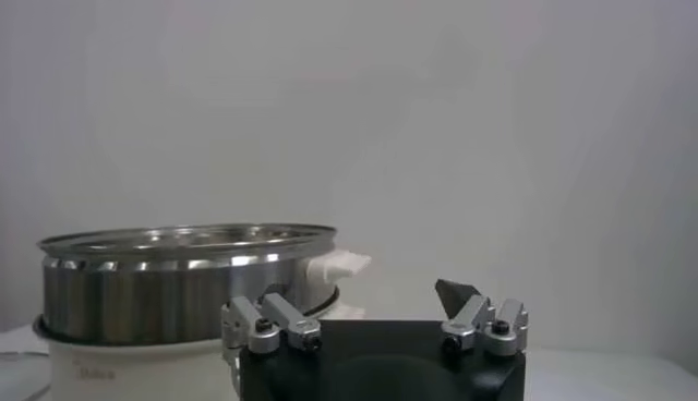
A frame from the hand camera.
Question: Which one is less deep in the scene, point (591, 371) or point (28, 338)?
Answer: Point (591, 371)

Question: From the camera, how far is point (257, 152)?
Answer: 708 mm

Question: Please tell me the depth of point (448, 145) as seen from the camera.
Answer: 631 mm

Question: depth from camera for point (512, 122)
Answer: 600 mm

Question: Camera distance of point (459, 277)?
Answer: 626 mm

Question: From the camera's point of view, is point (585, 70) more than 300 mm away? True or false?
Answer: True

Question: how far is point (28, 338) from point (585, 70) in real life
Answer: 1081 mm

